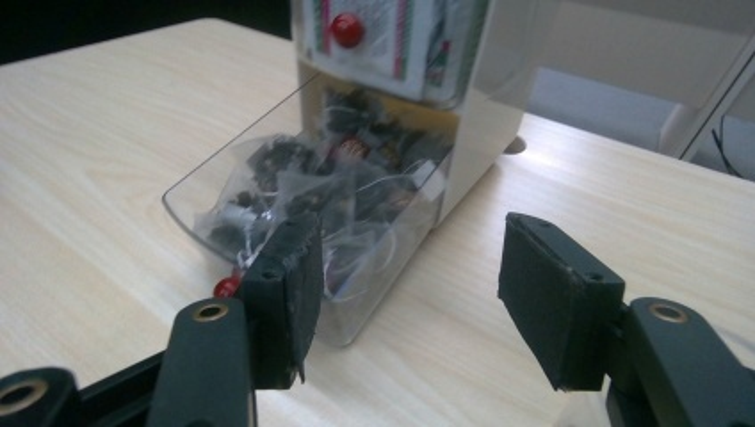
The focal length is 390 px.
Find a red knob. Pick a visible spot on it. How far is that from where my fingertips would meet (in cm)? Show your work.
Where the fingertips would meet: pixel (407, 235), depth ≈ 11.2 cm
Red knob: pixel (348, 29), depth ≈ 19.5 cm
Ahead = object depth - fingertip depth = 19.5 - 11.2 = 8.3 cm
Right of the fingertips ≈ -2.3 cm
Down from the fingertips ≈ -10.0 cm
Straight-line distance = sqrt(ahead^2 + right^2 + down^2) = sqrt(8.3^2 + (-2.3)^2 + (-10.0)^2) = 13.2 cm
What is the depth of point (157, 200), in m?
0.298
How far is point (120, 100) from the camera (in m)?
0.411
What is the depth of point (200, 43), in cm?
54.7
